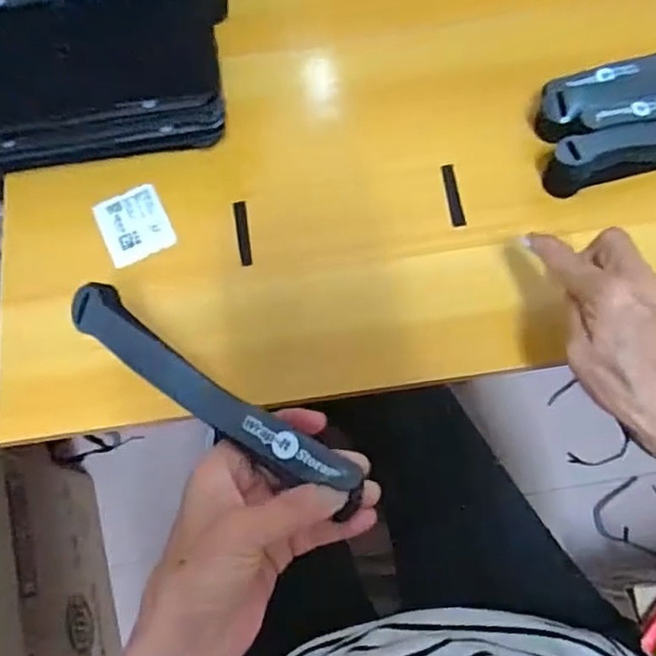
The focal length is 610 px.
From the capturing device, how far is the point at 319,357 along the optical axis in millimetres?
448

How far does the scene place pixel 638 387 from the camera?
0.319 m

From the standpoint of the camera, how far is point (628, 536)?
0.830 metres

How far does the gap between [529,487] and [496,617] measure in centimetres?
52.2

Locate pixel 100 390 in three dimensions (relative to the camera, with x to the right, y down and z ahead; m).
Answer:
(-0.182, 0.051, 0.493)

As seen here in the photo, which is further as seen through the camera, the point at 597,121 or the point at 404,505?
the point at 404,505

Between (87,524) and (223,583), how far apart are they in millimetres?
664

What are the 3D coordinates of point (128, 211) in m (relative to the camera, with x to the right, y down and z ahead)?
(-0.154, -0.090, 0.475)

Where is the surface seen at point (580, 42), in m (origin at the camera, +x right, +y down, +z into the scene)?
(0.255, -0.289, 0.619)

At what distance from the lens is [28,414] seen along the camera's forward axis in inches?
17.66

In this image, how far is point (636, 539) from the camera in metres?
0.825

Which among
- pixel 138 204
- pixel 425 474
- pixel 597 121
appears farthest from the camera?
pixel 425 474

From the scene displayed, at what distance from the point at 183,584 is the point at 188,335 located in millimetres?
202

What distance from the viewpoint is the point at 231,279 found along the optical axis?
453 millimetres

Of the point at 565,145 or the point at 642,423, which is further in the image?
the point at 565,145

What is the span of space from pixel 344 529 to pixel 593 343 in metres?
0.167

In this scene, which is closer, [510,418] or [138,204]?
[138,204]

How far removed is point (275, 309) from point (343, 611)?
26.6 cm

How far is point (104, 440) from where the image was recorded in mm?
910

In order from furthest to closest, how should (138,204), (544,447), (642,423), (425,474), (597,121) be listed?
(544,447) → (425,474) → (138,204) → (597,121) → (642,423)

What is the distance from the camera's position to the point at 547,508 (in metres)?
0.867

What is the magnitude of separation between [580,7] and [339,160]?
0.326 metres

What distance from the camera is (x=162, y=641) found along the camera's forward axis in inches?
9.91
